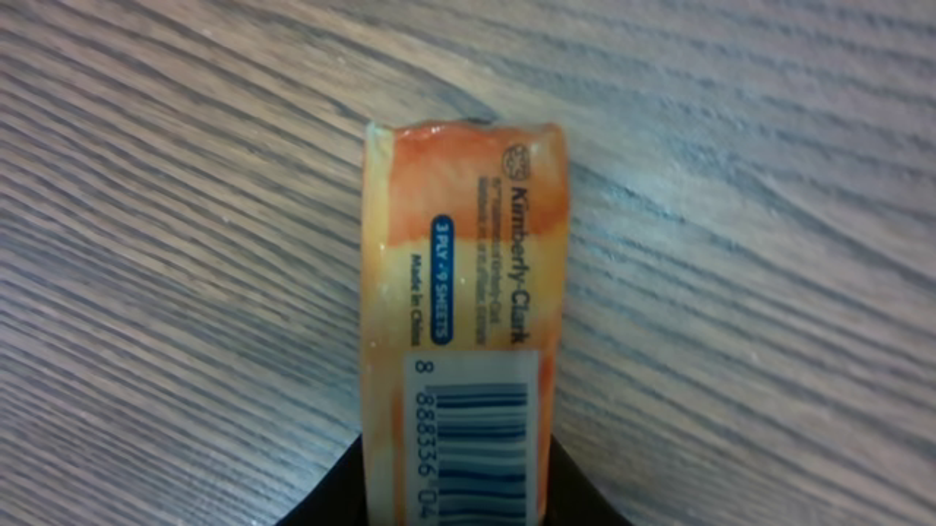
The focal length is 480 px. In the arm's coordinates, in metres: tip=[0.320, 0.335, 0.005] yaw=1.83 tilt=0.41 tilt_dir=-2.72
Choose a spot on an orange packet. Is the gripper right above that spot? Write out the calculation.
Orange packet: at (465, 181)
Going straight down, the gripper lands at: (463, 434)
Offset right in the picture ≈ 0.002 m
Offset up in the picture ≈ 0.046 m
Picture right, in the arm's axes = (cos(yaw), sin(yaw)) = (cos(1.83), sin(1.83)) = (-0.256, 0.967)
Picture up, in the arm's axes = (-sin(yaw), cos(yaw)) = (-0.967, -0.256)
Move = offset right × picture right + offset up × picture up = 0.002 × (-0.256, 0.967) + 0.046 × (-0.967, -0.256) = (-0.045, -0.010) m
Target = tip + move = (0.320, 0.335) + (-0.045, -0.010) = (0.275, 0.325) m
Length of the move = √((-0.045)² + (-0.010)²) = 0.046 m
Lined up (within 0.02 m)? 0.046 ≥ 0.02, so no
